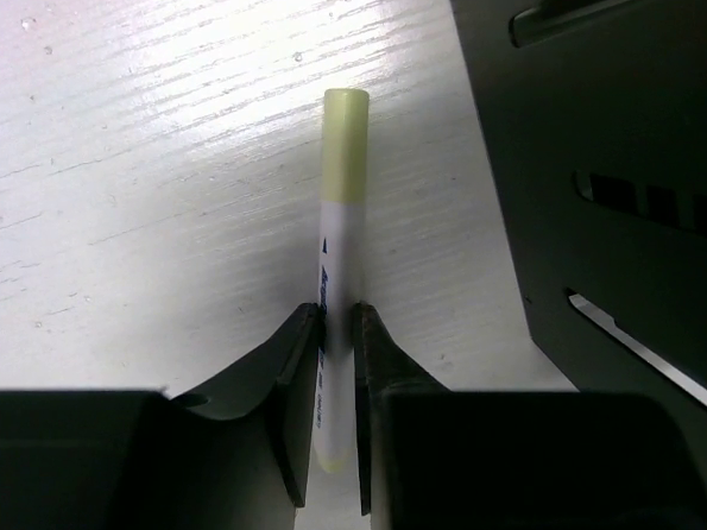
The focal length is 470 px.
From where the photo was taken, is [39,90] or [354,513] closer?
[39,90]

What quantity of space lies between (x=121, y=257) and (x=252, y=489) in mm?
102

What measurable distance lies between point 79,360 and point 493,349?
137 mm

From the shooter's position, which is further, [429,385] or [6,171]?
[6,171]

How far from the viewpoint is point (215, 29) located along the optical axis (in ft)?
0.41

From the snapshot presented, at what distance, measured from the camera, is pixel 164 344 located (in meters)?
0.15

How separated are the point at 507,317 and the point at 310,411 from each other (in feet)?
0.24

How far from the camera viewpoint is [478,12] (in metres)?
0.11

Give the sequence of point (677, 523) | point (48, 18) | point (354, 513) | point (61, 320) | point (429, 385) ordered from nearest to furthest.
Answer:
point (677, 523)
point (429, 385)
point (48, 18)
point (61, 320)
point (354, 513)

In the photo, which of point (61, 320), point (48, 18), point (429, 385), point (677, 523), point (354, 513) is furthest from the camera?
point (354, 513)

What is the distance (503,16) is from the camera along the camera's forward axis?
10.1 cm

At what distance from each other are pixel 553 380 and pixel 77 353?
0.528 feet

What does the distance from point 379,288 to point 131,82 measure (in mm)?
93

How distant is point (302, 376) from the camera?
0.337ft

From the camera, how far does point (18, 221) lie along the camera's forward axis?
0.14 meters

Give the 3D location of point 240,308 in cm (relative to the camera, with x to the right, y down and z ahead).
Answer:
(-3.6, 1.4, 14.9)

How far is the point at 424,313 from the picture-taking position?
0.15 m

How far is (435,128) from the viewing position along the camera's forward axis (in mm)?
136

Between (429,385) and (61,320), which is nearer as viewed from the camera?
(429,385)

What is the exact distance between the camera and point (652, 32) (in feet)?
0.20

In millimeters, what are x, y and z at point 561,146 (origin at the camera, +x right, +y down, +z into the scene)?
(42, -24, 94)

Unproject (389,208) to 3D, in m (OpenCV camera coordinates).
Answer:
(0.011, -0.017, 0.142)

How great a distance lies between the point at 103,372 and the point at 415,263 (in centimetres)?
10.8
